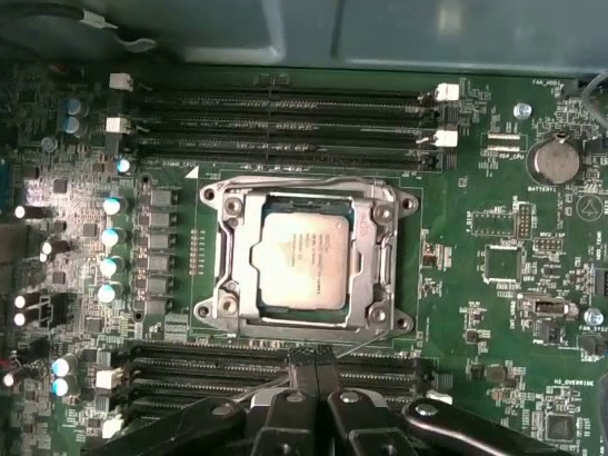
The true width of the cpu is 1.8 in.
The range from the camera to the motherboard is 8.1 in.
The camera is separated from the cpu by 7.9 in.
